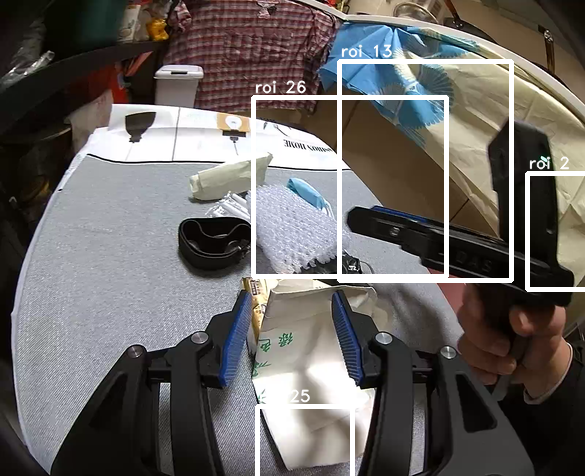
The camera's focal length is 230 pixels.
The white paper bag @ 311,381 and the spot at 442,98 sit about 680 mm from each other.
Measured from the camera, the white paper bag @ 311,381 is 133 mm away.
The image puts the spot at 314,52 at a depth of 798 mm.
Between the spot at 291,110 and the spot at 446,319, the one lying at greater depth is the spot at 291,110.
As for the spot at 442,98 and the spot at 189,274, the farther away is the spot at 442,98.
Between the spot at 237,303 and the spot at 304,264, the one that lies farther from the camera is the spot at 304,264.
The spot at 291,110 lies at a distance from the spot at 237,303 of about 1244 mm.
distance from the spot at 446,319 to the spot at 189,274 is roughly 285 mm
